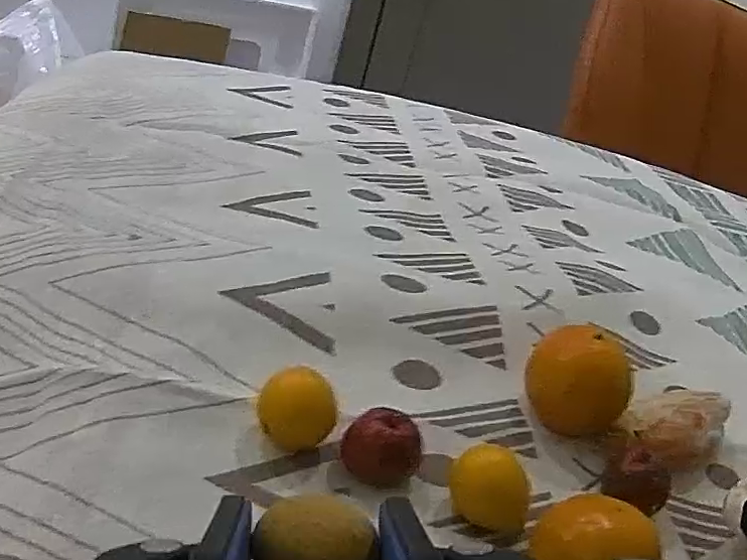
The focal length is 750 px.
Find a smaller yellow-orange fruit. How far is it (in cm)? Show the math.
Location: (295, 408)
Edges: (283, 369), (309, 447)
Size in pixels = sqrt((309 - 283)^2 + (447 - 369)^2) = 82 px
True size: about 2.5 cm
Depth = focal length * true size / size in pixels = 750 * 2.5 / 82 = 22.9 cm
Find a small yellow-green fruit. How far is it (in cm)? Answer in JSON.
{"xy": [312, 544], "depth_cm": 13.2}
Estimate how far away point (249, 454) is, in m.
0.223
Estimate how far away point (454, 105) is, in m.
1.729
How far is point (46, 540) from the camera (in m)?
0.179
